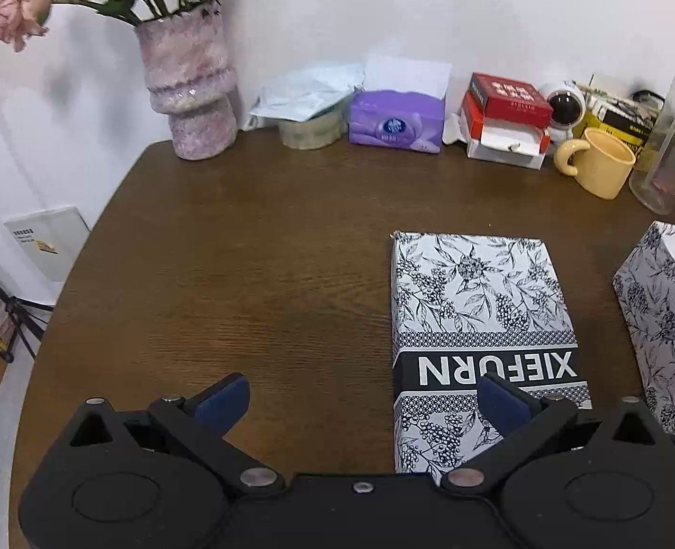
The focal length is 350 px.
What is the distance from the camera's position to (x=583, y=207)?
0.393m

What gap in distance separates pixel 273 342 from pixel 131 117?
531 millimetres

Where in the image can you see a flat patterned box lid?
(482, 309)

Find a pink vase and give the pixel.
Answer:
(193, 96)

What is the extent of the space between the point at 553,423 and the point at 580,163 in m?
0.492

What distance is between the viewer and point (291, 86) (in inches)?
18.67

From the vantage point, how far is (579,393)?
21.5 centimetres

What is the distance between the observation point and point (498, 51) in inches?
16.15

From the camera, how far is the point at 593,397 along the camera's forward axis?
245mm

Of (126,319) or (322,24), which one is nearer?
(126,319)

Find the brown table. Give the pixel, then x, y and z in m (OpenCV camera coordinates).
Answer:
(258, 260), at (-0.081, -0.014, 0.359)

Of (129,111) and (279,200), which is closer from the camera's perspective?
(279,200)

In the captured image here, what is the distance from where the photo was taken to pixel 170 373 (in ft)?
0.941

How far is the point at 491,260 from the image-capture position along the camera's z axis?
0.297m

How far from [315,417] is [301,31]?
0.487 m

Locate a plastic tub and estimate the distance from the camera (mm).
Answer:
(311, 129), 458 mm

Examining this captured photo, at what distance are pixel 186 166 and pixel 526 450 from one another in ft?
1.753

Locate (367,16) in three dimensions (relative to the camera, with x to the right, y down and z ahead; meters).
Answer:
(0.034, -0.359, 0.398)

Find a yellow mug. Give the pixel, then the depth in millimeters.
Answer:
(600, 165), 376 millimeters

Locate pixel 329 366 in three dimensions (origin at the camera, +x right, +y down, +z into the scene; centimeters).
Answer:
(-0.7, 7.5, 28.6)

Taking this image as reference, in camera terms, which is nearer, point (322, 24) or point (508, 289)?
point (508, 289)

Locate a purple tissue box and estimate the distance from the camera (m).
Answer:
(396,118), 0.427 m

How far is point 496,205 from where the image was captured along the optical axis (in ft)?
1.295
